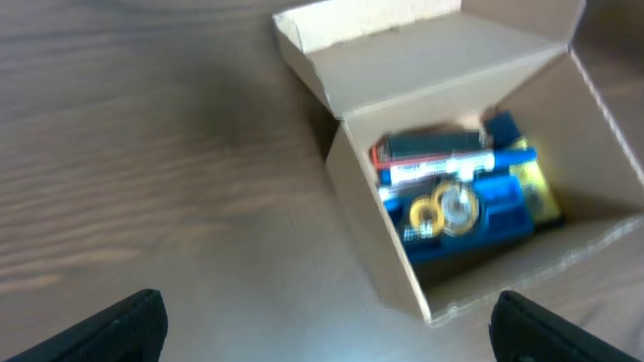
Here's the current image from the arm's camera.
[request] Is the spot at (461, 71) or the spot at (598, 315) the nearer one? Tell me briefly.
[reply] The spot at (461, 71) is the nearer one.
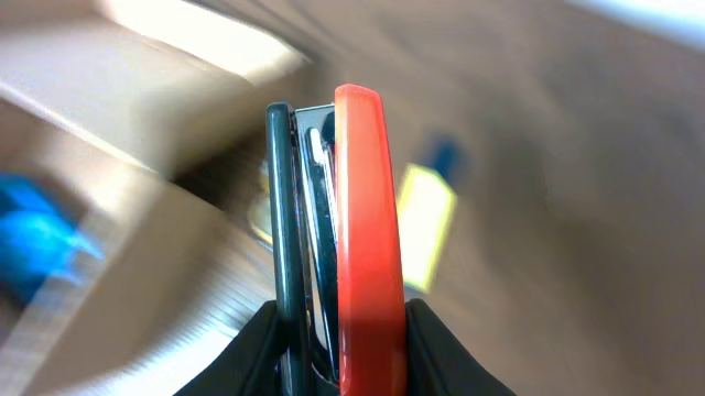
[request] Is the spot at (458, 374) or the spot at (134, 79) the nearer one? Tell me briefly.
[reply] The spot at (458, 374) is the nearer one.
